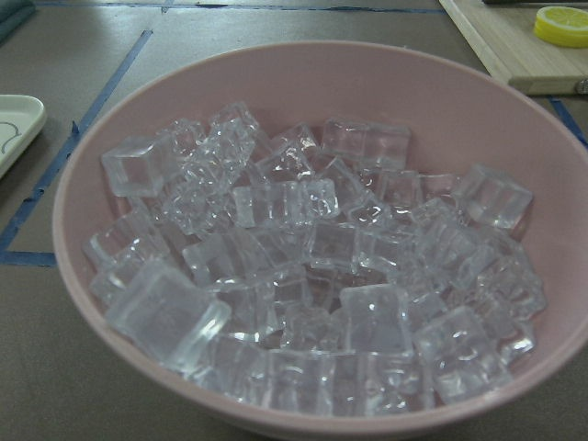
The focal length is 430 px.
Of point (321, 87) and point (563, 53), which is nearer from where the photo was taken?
point (321, 87)

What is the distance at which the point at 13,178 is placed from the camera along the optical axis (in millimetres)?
308

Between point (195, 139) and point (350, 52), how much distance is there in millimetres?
96

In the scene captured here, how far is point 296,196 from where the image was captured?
204 millimetres

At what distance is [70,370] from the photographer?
0.687ft

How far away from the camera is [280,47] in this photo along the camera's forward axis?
0.760 ft

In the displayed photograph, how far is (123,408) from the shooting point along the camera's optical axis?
0.197 meters

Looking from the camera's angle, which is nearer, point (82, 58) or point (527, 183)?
point (527, 183)

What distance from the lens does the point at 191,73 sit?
21.7cm

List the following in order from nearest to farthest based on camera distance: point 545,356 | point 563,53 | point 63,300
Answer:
point 545,356, point 63,300, point 563,53

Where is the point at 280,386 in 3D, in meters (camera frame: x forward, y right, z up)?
(0.128, -0.004, -0.049)

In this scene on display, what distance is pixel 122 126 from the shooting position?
191mm

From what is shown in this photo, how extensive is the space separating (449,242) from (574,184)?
0.053m

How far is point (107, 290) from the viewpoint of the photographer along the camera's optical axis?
13.8cm

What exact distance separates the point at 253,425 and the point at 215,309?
0.040 m

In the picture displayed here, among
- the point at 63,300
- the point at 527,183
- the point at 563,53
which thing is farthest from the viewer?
the point at 563,53

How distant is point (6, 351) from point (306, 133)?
7.60 inches

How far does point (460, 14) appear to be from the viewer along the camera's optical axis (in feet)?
1.531

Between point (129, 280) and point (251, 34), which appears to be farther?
point (251, 34)

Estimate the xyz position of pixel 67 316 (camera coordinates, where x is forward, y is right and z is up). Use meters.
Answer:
(0.230, -0.122, -0.050)

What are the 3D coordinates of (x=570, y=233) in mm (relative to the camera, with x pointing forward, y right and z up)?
(167, 108, -4)

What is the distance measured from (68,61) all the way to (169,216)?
0.337 meters

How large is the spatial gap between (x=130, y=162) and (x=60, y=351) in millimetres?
109
